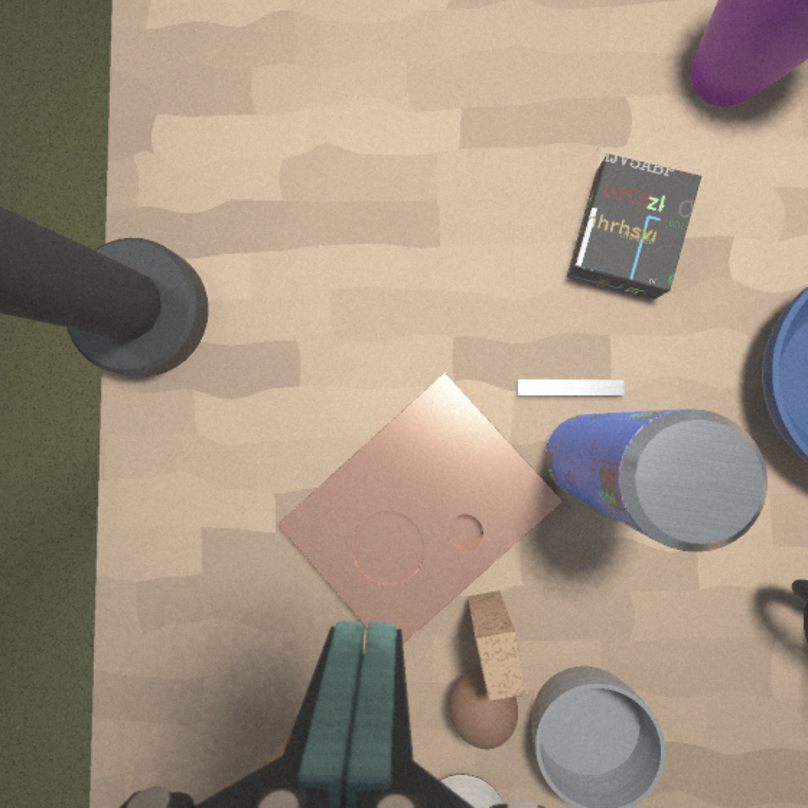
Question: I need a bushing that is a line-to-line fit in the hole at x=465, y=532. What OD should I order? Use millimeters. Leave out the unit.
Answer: 22

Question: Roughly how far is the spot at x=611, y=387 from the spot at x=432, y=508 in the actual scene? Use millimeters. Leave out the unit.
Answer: 136

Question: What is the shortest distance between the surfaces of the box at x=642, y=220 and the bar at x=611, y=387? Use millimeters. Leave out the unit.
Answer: 56

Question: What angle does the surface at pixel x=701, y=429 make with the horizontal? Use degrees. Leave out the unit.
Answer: 0

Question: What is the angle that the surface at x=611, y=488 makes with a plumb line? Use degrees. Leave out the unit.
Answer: 0

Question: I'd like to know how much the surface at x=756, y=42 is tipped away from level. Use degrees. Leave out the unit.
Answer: 84

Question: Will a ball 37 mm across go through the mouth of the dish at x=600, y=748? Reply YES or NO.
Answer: YES

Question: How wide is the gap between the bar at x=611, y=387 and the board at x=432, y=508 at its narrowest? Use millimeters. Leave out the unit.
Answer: 25

